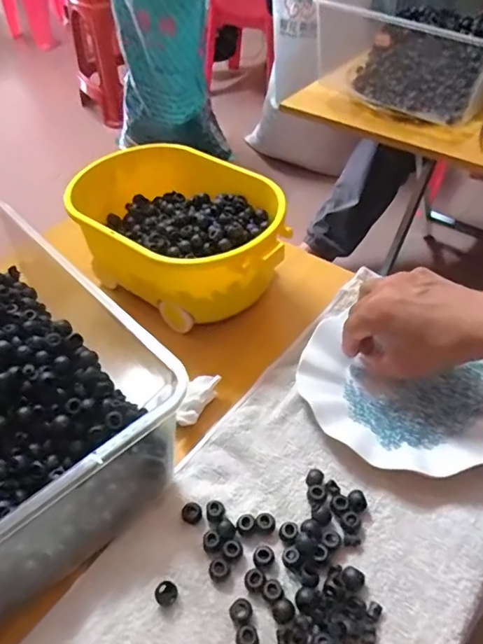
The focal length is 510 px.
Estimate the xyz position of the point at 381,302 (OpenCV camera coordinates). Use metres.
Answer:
(0.109, -0.016, 0.401)

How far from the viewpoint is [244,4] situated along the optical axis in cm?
188.8

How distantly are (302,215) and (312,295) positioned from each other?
1.363 metres

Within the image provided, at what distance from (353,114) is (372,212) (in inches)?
12.50

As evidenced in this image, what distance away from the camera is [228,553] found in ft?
1.215

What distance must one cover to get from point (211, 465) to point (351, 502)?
0.377ft

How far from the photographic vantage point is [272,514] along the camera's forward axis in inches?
15.50

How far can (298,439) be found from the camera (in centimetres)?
43.7

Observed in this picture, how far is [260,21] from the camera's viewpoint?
193.3 centimetres

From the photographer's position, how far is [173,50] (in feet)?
4.528

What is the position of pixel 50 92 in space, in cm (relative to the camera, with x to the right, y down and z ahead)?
(-81.2, -97.9, 217.9)

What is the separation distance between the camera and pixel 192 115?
1.492m

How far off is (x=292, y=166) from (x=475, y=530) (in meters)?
1.565

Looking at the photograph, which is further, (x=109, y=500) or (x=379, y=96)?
(x=379, y=96)

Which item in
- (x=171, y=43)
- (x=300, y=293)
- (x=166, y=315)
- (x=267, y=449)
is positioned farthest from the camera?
(x=171, y=43)

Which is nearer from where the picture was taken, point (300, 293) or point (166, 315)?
point (166, 315)

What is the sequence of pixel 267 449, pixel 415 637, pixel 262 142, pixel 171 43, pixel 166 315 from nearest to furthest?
pixel 415 637
pixel 267 449
pixel 166 315
pixel 171 43
pixel 262 142

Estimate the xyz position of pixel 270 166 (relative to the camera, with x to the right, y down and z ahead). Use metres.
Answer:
(0.102, -0.547, 1.798)

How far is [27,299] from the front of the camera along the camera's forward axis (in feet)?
1.547

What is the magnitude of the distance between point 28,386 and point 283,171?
1.539 meters

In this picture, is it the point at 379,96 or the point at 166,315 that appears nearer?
the point at 166,315

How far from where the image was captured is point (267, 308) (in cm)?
59.1

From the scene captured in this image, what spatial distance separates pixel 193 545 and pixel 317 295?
12.02 inches
